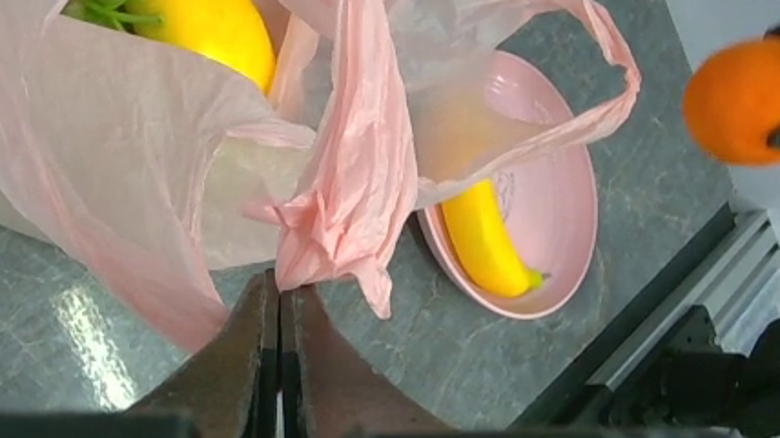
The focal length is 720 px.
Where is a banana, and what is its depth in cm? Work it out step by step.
Location: (483, 249)
Edges: (458, 260), (508, 234)
Apparent size = √((508 − 458)² + (260 − 234)²) = 56 px
Physical size ≈ 3.8 cm
Depth = focal length × physical size / apparent size = 720 × 3.8 / 56 = 48.9 cm
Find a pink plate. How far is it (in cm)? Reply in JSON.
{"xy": [547, 196], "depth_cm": 57.8}
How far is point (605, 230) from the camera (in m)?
0.63
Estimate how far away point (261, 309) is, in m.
0.12
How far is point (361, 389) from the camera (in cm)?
8.5
